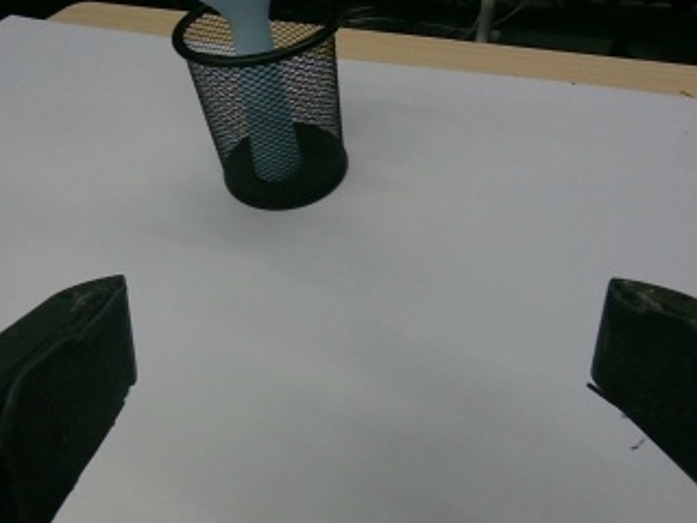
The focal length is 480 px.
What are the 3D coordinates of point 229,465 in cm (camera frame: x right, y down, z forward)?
(-5.0, 8.5, 19.5)

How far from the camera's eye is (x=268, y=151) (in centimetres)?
26.1

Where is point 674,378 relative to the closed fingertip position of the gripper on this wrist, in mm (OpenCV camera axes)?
(47, 11, -39)

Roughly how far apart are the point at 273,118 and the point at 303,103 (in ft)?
0.058

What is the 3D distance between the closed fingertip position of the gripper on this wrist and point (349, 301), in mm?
133

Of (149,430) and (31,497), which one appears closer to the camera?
(31,497)

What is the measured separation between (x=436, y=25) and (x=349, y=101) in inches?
64.59

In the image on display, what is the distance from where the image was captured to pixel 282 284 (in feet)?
0.834

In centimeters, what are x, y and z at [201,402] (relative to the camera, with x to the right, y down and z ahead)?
(-6.8, 6.4, 21.3)

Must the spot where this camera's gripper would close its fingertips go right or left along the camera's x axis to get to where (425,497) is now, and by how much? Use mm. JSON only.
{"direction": "right", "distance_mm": 28}

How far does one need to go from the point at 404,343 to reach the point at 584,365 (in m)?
0.080

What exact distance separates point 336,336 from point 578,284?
125mm

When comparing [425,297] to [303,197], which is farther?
[303,197]

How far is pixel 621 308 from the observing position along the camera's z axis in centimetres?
8.1

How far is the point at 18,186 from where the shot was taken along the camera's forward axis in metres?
0.322

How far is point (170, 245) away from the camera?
10.91 inches

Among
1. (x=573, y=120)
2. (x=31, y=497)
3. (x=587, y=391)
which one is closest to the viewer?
(x=31, y=497)

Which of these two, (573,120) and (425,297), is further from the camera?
(573,120)

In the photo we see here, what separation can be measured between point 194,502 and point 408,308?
13.0cm

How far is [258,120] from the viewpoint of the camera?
244 millimetres

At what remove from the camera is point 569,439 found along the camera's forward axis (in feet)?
0.648

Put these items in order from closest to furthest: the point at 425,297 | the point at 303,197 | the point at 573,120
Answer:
1. the point at 425,297
2. the point at 303,197
3. the point at 573,120

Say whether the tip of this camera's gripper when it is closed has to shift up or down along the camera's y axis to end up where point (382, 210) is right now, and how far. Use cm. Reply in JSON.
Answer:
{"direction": "up", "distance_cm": 3.7}

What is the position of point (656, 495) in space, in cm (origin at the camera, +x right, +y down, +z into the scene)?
(11.5, 8.8, 18.3)

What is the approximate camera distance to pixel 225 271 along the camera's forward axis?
262mm

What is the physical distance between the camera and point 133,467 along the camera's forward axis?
19.5 cm

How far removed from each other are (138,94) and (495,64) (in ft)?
1.033
